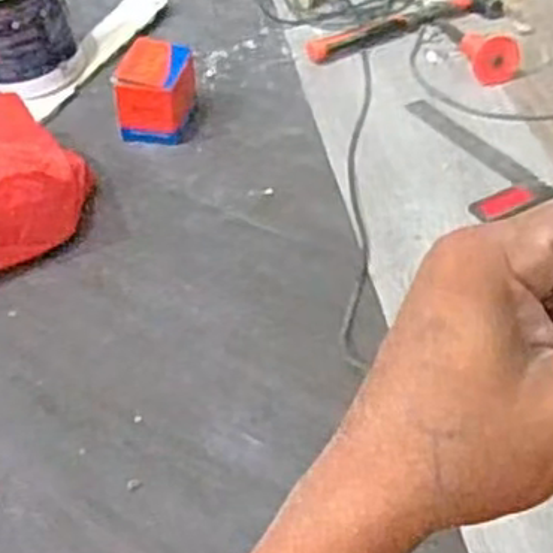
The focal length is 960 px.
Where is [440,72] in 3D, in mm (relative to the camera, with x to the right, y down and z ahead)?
(255, -321, 1521)

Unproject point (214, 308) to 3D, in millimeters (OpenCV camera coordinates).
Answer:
(-77, 39, 1183)

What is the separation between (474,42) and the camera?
59.94 inches

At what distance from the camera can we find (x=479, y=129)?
56.34 inches

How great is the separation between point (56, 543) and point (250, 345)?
32.2cm

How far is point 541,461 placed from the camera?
0.963 feet

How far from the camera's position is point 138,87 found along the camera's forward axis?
1388 mm

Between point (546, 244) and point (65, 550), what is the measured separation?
0.75 meters

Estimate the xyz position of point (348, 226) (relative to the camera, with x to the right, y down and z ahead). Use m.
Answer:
(0.093, -0.066, 1.255)

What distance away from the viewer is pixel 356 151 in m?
1.39

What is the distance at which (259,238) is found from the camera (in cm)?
126.9

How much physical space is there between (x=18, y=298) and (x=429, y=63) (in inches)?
29.79

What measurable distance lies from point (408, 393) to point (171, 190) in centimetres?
108.1

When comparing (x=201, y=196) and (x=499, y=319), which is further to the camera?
(x=201, y=196)

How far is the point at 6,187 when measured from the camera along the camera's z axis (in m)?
1.18

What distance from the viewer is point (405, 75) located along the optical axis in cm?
151.7

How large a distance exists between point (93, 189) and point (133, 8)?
51.7 cm

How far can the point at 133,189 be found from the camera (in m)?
1.37

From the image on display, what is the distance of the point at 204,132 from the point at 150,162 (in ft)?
0.33

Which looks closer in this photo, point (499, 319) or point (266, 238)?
point (499, 319)
